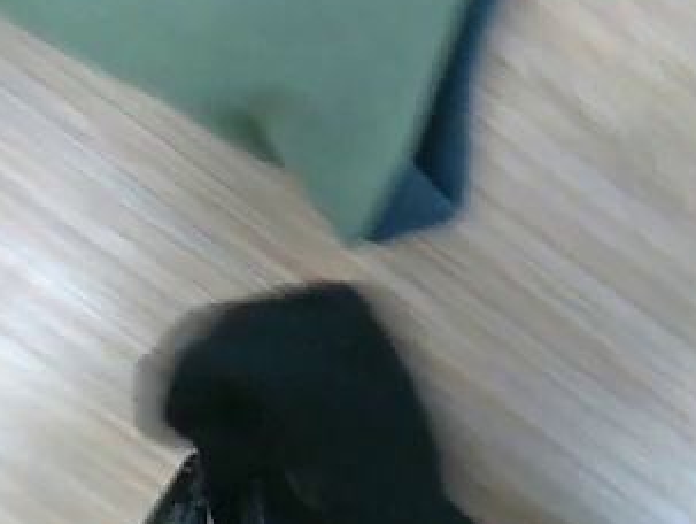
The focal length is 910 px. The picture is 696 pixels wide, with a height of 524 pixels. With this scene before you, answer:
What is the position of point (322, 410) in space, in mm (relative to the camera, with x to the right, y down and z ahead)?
(-5, 29, 175)

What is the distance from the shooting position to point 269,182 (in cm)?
19.6

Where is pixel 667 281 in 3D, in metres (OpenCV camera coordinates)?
(0.066, 0.005, 0.196)

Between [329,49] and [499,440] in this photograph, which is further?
[499,440]

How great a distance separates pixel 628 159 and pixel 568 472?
0.067 meters

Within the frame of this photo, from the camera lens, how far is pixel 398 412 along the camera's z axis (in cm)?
18.5

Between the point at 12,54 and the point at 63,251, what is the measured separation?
44 millimetres

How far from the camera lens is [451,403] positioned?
199mm

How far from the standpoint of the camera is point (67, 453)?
0.201 meters

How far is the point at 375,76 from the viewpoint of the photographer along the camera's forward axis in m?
0.163

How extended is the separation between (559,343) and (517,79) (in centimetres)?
5.5

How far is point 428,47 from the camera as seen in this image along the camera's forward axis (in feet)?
0.550

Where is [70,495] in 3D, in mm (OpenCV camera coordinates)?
(-65, 55, 202)

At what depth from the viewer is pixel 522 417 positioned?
19.8 centimetres

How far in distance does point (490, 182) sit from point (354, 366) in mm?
48

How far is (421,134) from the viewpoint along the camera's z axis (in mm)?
181

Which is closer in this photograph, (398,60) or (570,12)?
(398,60)

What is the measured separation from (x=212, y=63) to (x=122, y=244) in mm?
55

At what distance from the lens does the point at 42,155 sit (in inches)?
7.75

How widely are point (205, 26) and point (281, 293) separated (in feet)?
0.194
